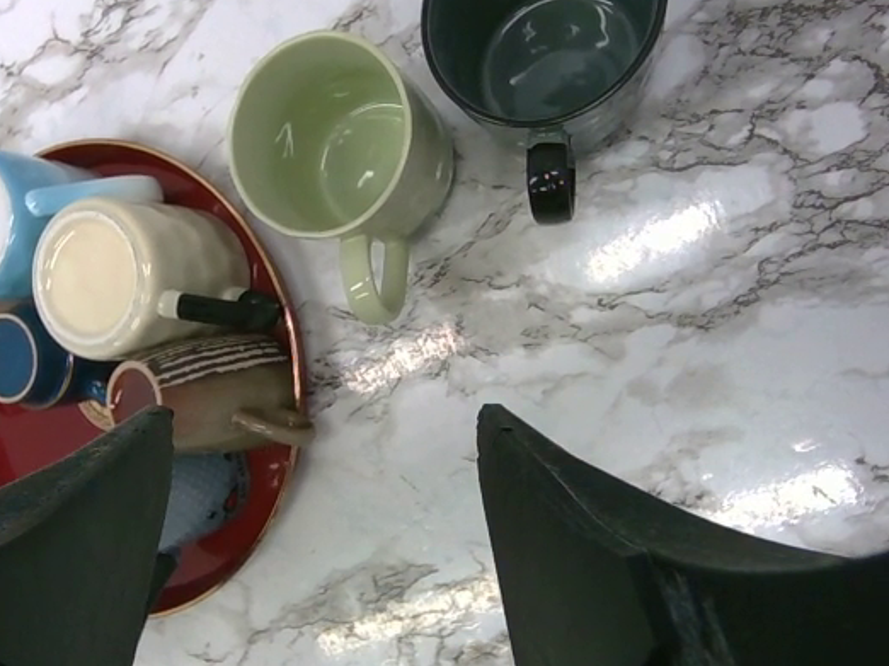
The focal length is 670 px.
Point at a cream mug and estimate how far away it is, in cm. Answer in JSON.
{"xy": [120, 264], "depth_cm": 32.8}
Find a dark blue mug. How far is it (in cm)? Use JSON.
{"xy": [22, 367], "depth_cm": 36.2}
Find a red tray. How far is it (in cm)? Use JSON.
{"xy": [7, 440], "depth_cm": 48.1}
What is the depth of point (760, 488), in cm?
30.3
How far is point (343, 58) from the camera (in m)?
0.294
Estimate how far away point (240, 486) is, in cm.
38.7
